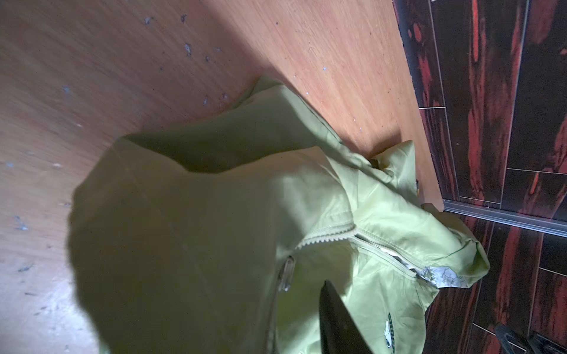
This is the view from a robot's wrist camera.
Operator: Give the 3D distance separating the point at [486, 57] and the point at [66, 229].
(A) 22.7 inches
(B) 88.8 inches
(C) 11.4 inches
(D) 44.8 inches
Robot: (A)
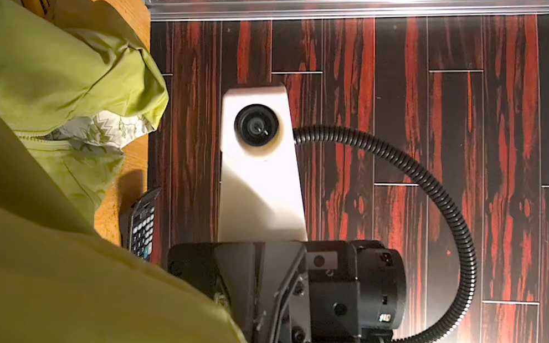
Operator: Give the 3D distance separating the point at [124, 117] and the point at [259, 175].
(A) 10.8 inches
(B) 3.3 inches
(C) 6.0 inches
(D) 1.8 inches
Robot: (A)
